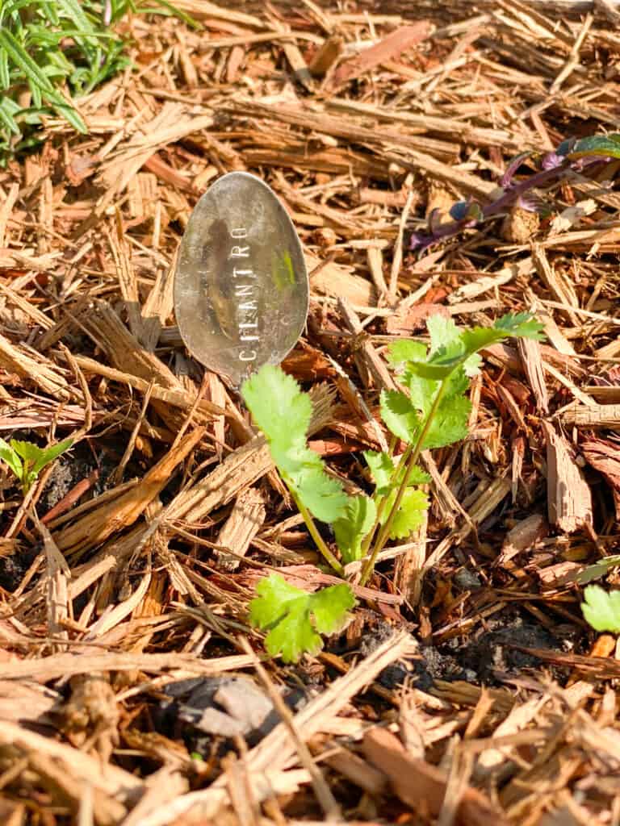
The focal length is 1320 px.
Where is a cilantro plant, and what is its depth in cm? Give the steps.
Pixel: (387, 472)
Opposite edges: (264, 627), (504, 315)
Span in pixels = sqrt((504 - 264)**2 + (627 - 315)**2) = 394 px
Real span ~ 10.6 cm
Depth = focal length * real span / span in pixels = 1320 * 10.6 / 394 = 35.5 cm
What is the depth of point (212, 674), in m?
0.34
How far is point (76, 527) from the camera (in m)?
0.39
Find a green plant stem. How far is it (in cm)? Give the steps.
Pixel: (403, 484)
Opposite edges: (363, 585), (450, 373)
Span in pixels = sqrt((450 - 363)**2 + (585 - 373)**2) = 229 px
Real span ~ 6.3 cm
Depth = focal length * real span / span in pixels = 1320 * 6.3 / 229 = 36.3 cm
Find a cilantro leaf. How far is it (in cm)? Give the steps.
Pixel: (291, 440)
Opposite edges: (260, 369), (331, 521)
Span in pixels = sqrt((331 - 260)**2 + (521 - 369)**2) = 168 px
Real span ~ 4.4 cm
Depth = focal length * real span / span in pixels = 1320 * 4.4 / 168 = 34.6 cm
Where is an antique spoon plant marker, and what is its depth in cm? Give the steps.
Pixel: (240, 279)
Opposite edges: (237, 385), (240, 172)
Span in pixels = sqrt((240 - 237)**2 + (385 - 172)**2) = 213 px
Real span ~ 6.5 cm
Depth = focal length * real span / span in pixels = 1320 * 6.5 / 213 = 40.3 cm
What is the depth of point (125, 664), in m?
0.33
